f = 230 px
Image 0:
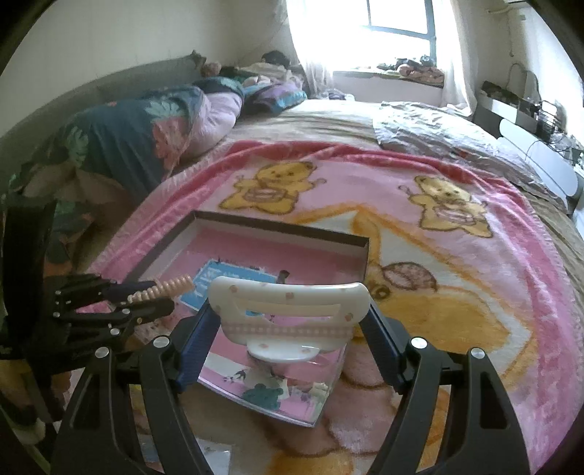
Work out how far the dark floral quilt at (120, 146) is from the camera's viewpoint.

0.365 m.

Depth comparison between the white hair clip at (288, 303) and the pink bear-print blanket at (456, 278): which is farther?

The pink bear-print blanket.

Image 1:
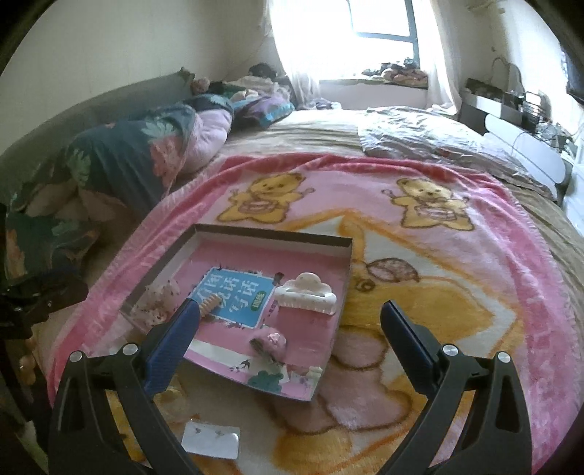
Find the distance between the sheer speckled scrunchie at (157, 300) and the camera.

0.280 m.

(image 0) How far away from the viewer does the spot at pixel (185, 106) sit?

0.494 m.

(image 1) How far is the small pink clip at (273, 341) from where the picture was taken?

0.214 m.

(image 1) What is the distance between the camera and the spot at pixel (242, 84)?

1.836 m.

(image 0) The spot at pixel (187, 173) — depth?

0.533 m.

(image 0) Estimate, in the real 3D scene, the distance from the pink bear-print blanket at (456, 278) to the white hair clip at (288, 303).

0.279 m.

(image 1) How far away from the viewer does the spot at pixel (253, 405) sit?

0.189 m.

